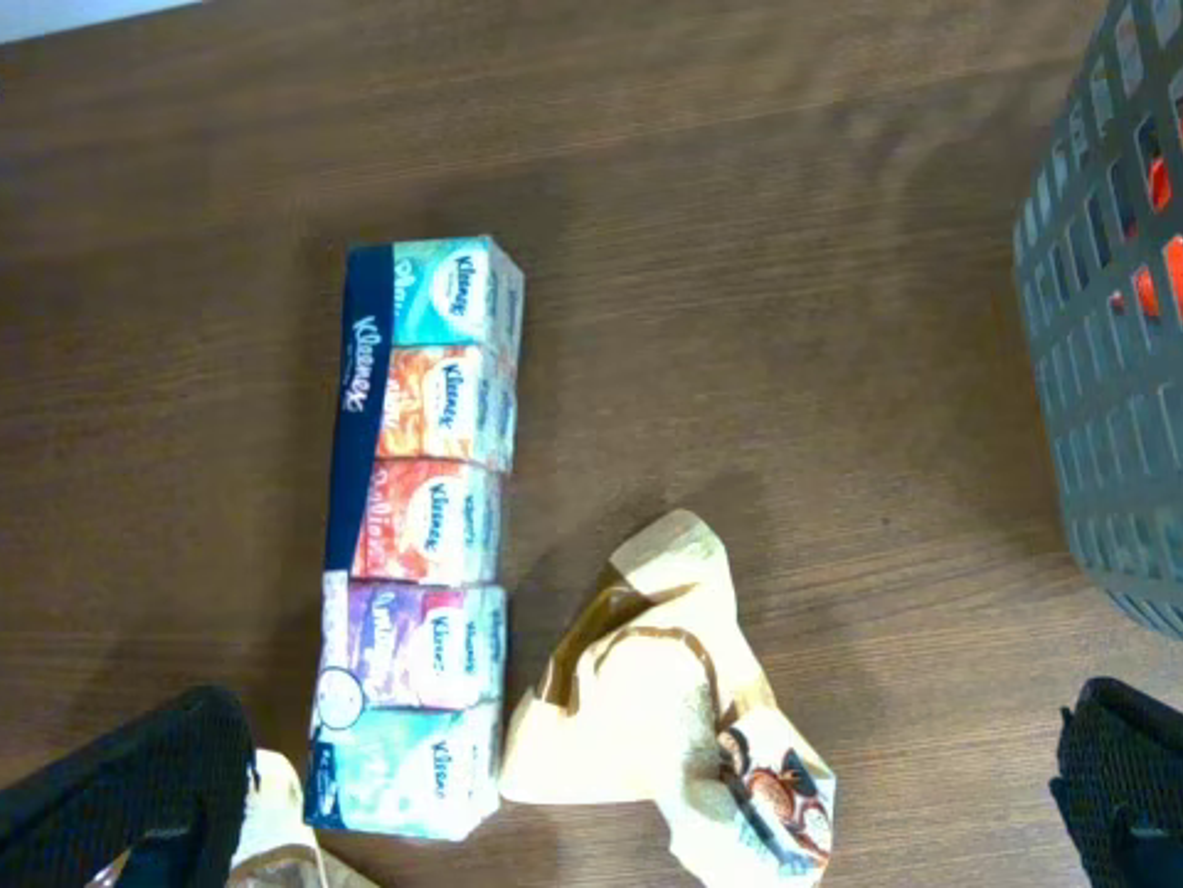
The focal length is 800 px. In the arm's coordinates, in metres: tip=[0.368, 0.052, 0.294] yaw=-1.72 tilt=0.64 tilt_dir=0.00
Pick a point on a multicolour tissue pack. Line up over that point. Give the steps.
Multicolour tissue pack: at (405, 731)
Where the gripper would land: (741, 627)
Gap right in the image ~ -0.142 m
Gap up in the image ~ -0.045 m
Image right, in the arm's axes = (cos(yaw), sin(yaw)) = (cos(-1.72), sin(-1.72)) = (-0.149, -0.989)
Image up, in the arm's axes = (-sin(yaw), cos(yaw)) = (0.989, -0.149)
Move = gap right * image right + gap up * image up = -0.142 * (-0.149, -0.989) + (-0.045) * (0.989, -0.149) = (-0.023, 0.147) m
Target = tip + move = (0.368, 0.052) + (-0.023, 0.147) = (0.345, 0.199) m
Distance to move = sqrt((-0.023)**2 + 0.147**2) = 0.149 m
Lined up before the move (within 0.02 m)? 0.149 >= 0.02, so no
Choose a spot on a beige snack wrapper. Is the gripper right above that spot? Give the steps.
Beige snack wrapper: at (651, 723)
Where the gripper would land: (741, 627)
Gap right in the image ~ -0.039 m
Gap up in the image ~ -0.042 m
Image right, in the arm's axes = (cos(yaw), sin(yaw)) = (cos(-1.72), sin(-1.72)) = (-0.149, -0.989)
Image up, in the arm's axes = (-sin(yaw), cos(yaw)) = (0.989, -0.149)
Move = gap right * image right + gap up * image up = -0.039 * (-0.149, -0.989) + (-0.042) * (0.989, -0.149) = (-0.036, 0.045) m
Target = tip + move = (0.368, 0.052) + (-0.036, 0.045) = (0.332, 0.097) m
Distance to move = sqrt((-0.036)**2 + 0.045**2) = 0.058 m
Lined up (within 0.02 m)? 0.058 >= 0.02, so no
